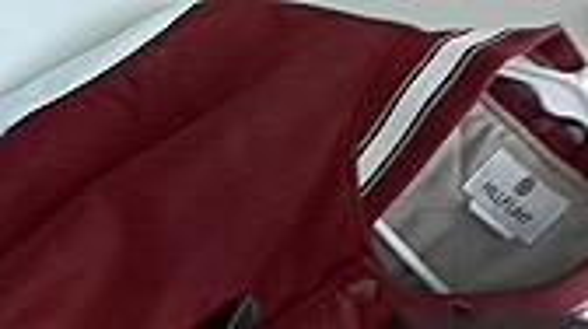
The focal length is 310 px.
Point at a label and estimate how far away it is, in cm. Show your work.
Pixel: (516, 204)
Edge pixels: (491, 227), (532, 175)
Apparent size = sqrt((532 - 491)^2 + (227 - 175)^2) = 66 px
Actual size ≈ 4.1 cm
Depth = focal length * actual size / apparent size = 310 * 4.1 / 66 = 19.3 cm
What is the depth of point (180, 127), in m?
0.221
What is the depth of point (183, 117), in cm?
22.4
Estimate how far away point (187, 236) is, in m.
0.195
